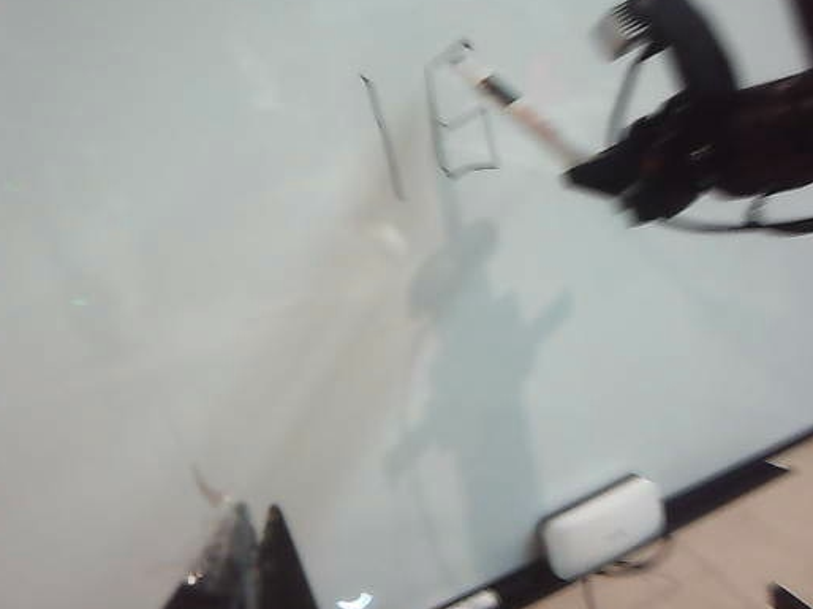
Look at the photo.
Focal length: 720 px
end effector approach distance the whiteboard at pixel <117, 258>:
38 cm
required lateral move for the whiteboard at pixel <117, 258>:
left
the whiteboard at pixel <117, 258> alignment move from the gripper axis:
14 cm to the left; 18 cm down
